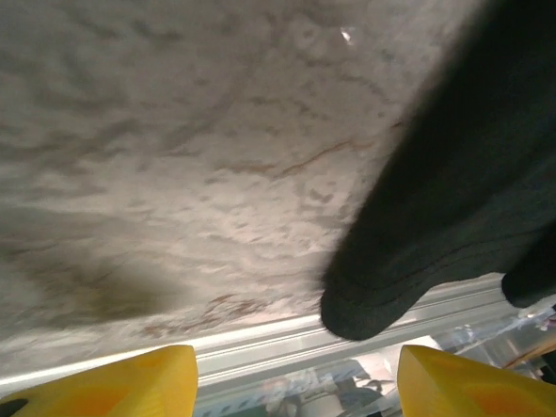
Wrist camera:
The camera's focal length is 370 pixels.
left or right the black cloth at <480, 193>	right
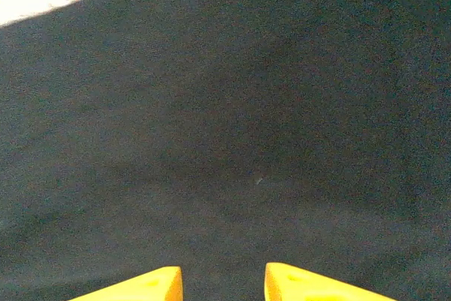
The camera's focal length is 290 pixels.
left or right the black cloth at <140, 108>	left
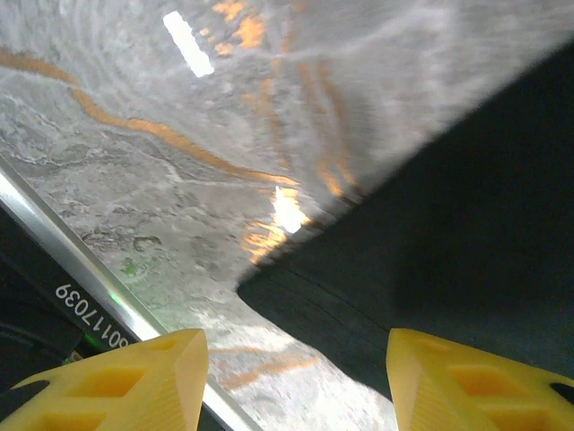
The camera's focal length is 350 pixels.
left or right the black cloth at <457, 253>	right
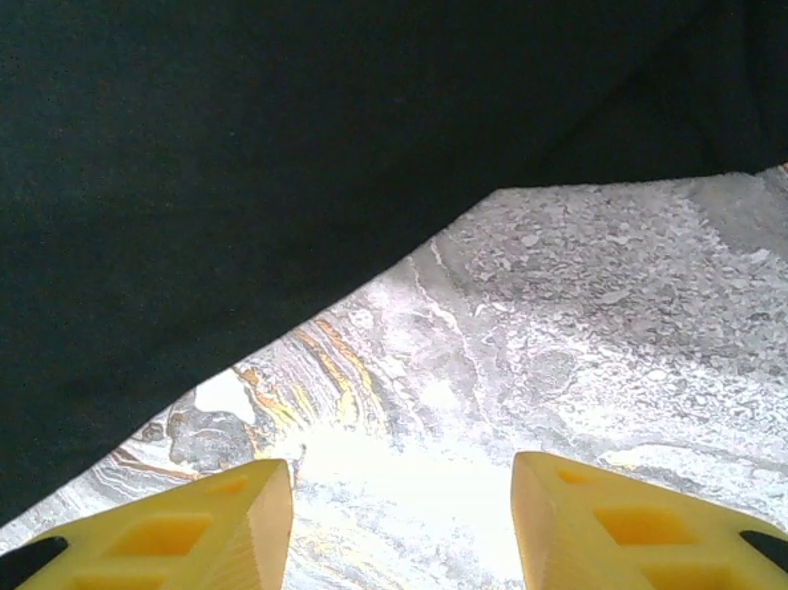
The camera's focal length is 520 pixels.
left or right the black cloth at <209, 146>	left
